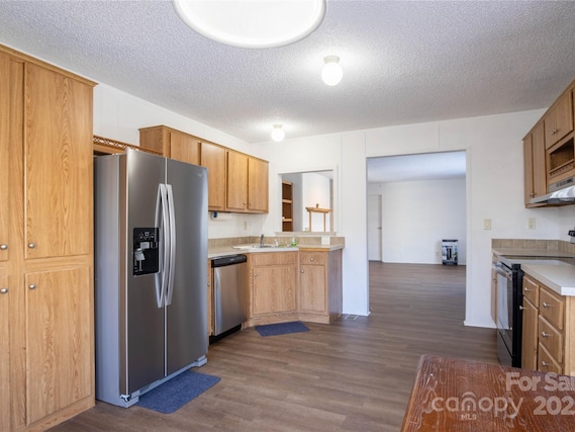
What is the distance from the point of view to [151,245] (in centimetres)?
240

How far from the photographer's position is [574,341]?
154 centimetres

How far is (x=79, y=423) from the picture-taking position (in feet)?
6.74

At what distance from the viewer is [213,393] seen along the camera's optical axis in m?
2.40

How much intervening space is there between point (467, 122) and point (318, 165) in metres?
1.83

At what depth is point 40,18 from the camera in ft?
6.61

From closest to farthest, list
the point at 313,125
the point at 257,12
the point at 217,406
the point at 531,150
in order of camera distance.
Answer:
the point at 257,12, the point at 217,406, the point at 531,150, the point at 313,125

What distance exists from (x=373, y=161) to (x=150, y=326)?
16.9 ft

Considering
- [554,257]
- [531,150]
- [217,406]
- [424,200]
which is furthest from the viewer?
[424,200]

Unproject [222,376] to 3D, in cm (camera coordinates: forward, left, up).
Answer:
(266, 50, -125)

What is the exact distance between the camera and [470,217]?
3.92 meters

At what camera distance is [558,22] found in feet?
6.75

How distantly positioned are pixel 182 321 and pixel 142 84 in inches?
79.3

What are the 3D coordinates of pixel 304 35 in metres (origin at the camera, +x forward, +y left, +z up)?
(1.80, -0.09, 0.95)

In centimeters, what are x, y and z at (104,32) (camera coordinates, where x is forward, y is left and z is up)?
(216, 115, 115)

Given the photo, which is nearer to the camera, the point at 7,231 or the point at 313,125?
the point at 7,231

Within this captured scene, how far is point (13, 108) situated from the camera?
6.03 ft

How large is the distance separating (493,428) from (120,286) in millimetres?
2173

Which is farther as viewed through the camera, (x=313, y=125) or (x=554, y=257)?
(x=313, y=125)

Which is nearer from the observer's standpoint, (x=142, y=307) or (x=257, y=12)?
(x=257, y=12)

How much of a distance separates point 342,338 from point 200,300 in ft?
5.08

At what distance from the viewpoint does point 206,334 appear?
116 inches

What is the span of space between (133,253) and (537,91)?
367 centimetres
